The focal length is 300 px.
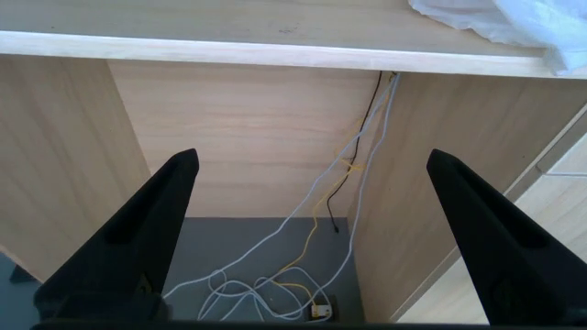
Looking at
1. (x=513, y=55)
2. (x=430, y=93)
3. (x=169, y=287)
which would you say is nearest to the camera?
(x=513, y=55)

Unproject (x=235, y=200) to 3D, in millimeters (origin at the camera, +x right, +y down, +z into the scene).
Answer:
(-225, 114, 1161)

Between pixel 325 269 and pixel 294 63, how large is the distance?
0.968 meters

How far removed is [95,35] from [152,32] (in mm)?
45

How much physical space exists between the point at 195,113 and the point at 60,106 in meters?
0.335

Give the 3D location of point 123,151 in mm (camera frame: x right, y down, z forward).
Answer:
(-474, -54, 831)

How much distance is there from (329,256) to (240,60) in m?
0.991

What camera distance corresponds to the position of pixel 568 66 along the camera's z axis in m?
0.245

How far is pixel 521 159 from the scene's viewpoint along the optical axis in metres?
0.413

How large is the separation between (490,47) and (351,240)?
3.204ft

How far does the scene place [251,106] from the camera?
0.857m

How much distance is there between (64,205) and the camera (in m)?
0.599

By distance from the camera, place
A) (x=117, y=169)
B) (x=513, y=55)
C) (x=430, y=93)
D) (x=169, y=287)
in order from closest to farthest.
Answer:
(x=513, y=55) → (x=430, y=93) → (x=117, y=169) → (x=169, y=287)

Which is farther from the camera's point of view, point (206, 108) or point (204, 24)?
point (206, 108)

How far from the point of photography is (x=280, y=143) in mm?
962

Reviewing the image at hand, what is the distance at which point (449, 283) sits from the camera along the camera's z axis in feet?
2.024

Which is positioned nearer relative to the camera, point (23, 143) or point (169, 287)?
point (23, 143)

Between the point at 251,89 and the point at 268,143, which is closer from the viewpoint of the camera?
the point at 251,89

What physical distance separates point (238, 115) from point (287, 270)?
590mm

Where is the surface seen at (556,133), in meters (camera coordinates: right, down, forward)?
(0.323, -0.046, 0.365)

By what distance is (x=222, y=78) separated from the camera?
791mm

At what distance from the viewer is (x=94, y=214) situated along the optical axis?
705mm

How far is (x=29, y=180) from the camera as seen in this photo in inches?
19.99
